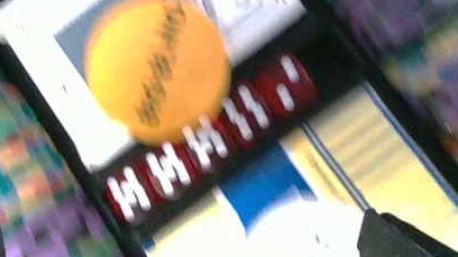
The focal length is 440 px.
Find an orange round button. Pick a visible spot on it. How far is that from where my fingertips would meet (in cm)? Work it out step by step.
Where the fingertips would meet: at (180, 240), depth ~ 9.5 cm
Orange round button: at (156, 54), depth ~ 14.4 cm
Forward = object depth - fingertip depth = 14.4 - 9.5 = 4.9 cm
Right of the fingertips ~ -0.7 cm
Down from the fingertips ~ -4.3 cm
Total distance = sqrt(forward**2 + right**2 + down**2) = sqrt(4.9**2 + (-0.7)**2 + (-4.3)**2) = 6.6 cm
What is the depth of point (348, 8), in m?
0.138
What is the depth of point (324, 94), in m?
0.147
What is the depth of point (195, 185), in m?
0.150
